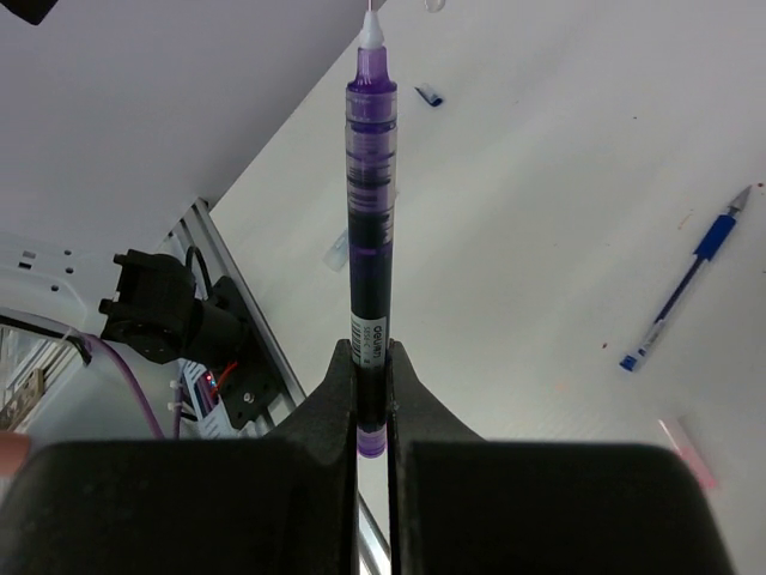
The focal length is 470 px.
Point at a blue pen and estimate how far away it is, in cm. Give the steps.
Location: (724, 222)
Opposite edges: (626, 369), (750, 186)
Apparent size = sqrt((750 - 626)^2 + (369 - 186)^2) = 221 px
Actual size: about 14.0 cm
Distance from the camera = focal length * actual size / apparent size = 470 * 14.0 / 221 = 29.8 cm
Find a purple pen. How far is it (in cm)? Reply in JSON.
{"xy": [371, 95], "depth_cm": 8.0}
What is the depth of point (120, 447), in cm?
3.5
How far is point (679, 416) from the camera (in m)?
0.265
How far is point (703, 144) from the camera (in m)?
0.318
